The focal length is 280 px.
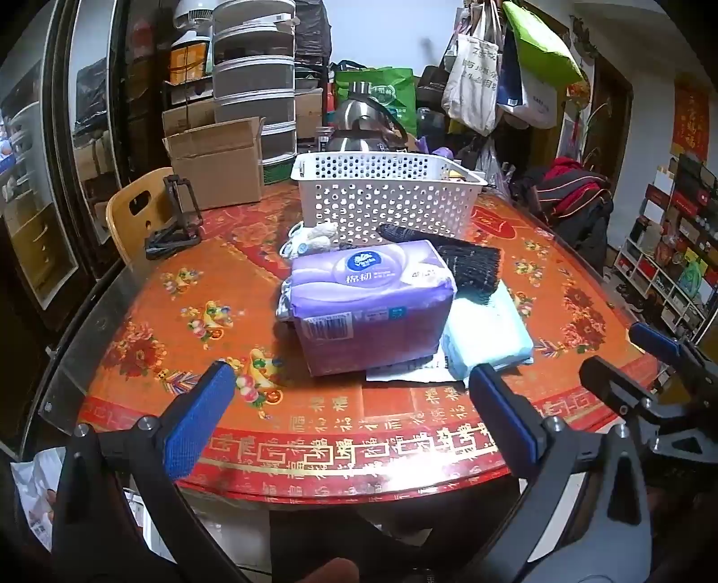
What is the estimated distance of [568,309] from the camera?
33.7cm

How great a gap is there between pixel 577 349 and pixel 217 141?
755 millimetres

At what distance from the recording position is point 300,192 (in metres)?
0.37

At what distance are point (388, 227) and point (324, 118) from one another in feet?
3.24

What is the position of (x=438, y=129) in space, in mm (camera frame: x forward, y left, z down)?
(1200, -440, -785)

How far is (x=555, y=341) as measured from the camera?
289 mm

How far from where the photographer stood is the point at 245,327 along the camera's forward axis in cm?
30.7

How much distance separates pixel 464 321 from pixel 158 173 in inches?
31.98

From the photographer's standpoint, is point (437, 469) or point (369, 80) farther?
point (369, 80)

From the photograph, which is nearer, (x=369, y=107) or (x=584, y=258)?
(x=369, y=107)

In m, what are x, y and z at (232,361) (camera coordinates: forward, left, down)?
(0.267, 0.128, 0.083)

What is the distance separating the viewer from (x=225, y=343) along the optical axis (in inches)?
11.27

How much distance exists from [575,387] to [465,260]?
21.3 centimetres

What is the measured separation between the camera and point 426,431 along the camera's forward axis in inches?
8.44

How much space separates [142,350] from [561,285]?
643mm

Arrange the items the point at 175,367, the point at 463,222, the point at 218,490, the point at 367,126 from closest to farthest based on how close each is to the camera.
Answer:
the point at 218,490 < the point at 175,367 < the point at 463,222 < the point at 367,126

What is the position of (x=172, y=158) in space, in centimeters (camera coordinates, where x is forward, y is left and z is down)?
(48.7, 41.3, -28.8)

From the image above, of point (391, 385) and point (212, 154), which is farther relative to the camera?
point (212, 154)

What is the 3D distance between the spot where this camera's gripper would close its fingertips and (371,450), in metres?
0.13

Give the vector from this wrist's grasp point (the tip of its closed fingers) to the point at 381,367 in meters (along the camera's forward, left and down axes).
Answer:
(0.128, -0.029, 0.047)

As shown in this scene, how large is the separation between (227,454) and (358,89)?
0.72 meters

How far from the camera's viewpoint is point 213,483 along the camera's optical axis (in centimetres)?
16.3

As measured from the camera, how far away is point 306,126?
1.03 meters

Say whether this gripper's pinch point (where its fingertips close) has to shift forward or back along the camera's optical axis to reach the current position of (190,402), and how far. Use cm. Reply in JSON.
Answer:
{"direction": "back", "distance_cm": 5.6}

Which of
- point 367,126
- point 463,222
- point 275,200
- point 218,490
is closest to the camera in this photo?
point 218,490

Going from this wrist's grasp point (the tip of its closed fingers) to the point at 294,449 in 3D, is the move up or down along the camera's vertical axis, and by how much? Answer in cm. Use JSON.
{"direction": "down", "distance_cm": 10.4}

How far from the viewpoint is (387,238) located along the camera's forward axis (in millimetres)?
361
